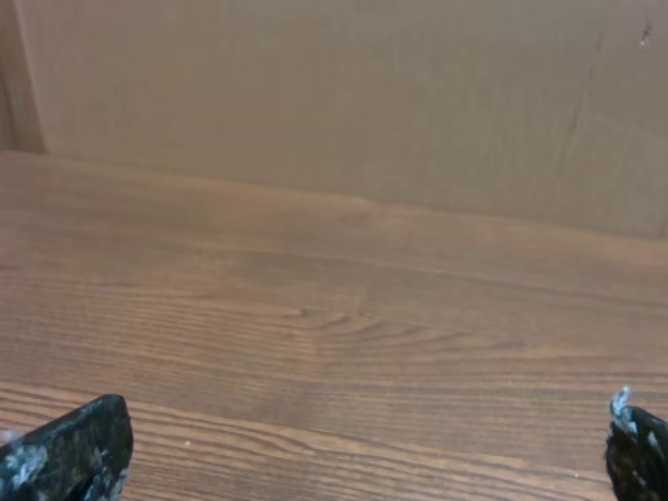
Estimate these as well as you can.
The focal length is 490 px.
Query: For this image, is the camera closer to the spot at pixel [436, 383] or not, when compared with the spot at pixel [473, 120]? Write 1 for yes and 0 for no.
Result: 1
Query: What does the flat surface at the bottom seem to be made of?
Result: Wood, or wood-effect material
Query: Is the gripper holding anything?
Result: No, nothing
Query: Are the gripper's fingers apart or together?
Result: Apart
Query: Give me the depth of the brown cardboard wall @ [392, 86]. (Unit: mm)
Result: 559 mm
Query: What's the camera depth reading for the spot at pixel [27, 291], in mm?
Result: 418 mm
Query: Give me the difference in range between the spot at pixel [563, 375] and the spot at pixel [267, 432], the first being farther. (Unit: mm)
Result: 47 mm
